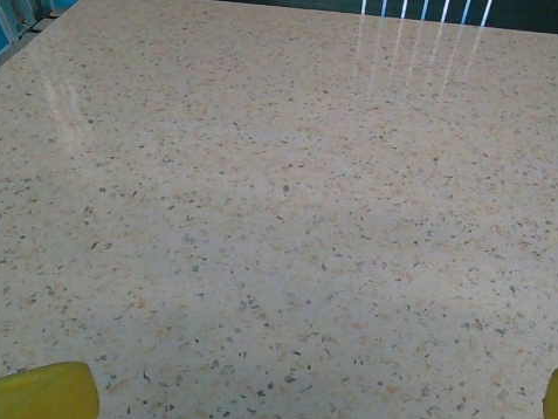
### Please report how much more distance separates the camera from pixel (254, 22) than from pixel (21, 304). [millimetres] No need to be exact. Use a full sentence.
The front-to-back separation from pixel (21, 304) back to pixel (254, 22) is 201 mm.

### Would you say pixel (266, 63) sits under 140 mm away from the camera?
Nope

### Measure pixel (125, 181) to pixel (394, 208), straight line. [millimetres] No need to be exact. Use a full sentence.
The vector from pixel (125, 181) to pixel (394, 208) has a length of 149 mm.

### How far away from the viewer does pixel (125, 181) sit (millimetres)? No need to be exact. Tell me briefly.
The picture puts pixel (125, 181) at a depth of 258 mm.

